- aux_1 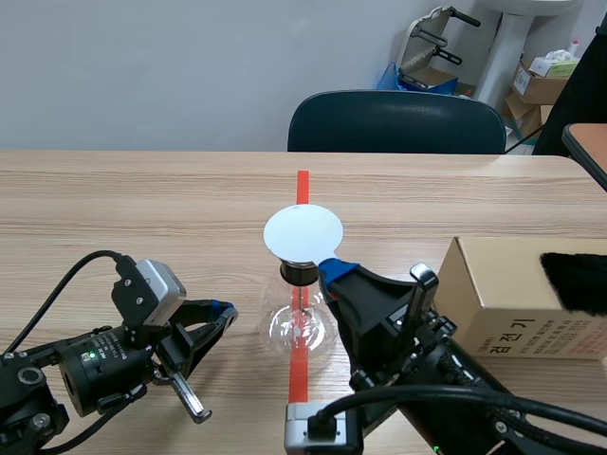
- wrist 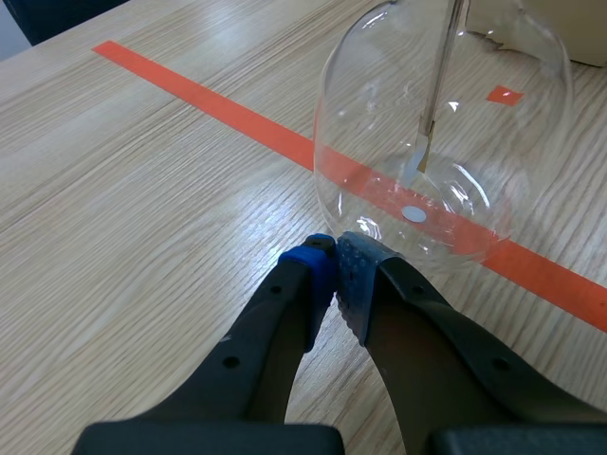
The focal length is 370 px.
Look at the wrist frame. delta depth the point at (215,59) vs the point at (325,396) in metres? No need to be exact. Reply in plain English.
From the camera, the point at (215,59) is more distant than the point at (325,396) by 0.16 meters.

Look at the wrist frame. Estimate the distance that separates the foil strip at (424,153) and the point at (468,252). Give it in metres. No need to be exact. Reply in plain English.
Going straight from the foil strip at (424,153) to the point at (468,252) covers 0.07 meters.

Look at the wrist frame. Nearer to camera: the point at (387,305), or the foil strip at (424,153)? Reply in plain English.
Of the point at (387,305) and the foil strip at (424,153), nearest the camera position is the point at (387,305).

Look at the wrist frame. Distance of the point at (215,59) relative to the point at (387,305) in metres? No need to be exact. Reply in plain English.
The segment joining the point at (387,305) and the point at (215,59) has a length of 0.28 meters.

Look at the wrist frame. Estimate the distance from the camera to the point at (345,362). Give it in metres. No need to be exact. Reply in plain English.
The picture puts the point at (345,362) at a depth of 0.15 meters.

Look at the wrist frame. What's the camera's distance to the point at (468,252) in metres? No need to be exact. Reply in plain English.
Seen from the camera, the point at (468,252) lies at a depth of 0.17 meters.

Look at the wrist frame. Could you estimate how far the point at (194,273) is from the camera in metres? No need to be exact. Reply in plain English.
The estimated depth of the point at (194,273) from the camera is 0.18 meters.

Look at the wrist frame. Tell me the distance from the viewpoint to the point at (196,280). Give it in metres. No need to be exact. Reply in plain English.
The z-distance from the camera to the point at (196,280) is 0.18 meters.

